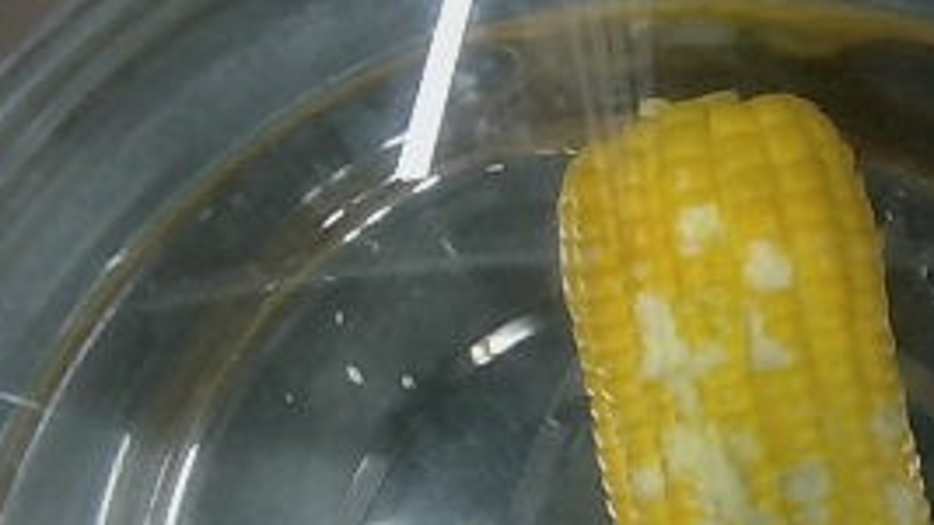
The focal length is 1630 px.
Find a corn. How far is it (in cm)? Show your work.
Position in the image: (715, 225)
Opposite edges: (587, 392), (890, 336)
Size in pixels = √((890 - 587)² + (392 - 336)²) = 308 px
Real size ≈ 4.7 cm
Distance = focal length · real size / size in pixels = 1630 · 4.7 / 308 = 24.9 cm
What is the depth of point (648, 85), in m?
0.242
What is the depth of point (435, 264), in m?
0.273
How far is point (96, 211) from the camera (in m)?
0.221
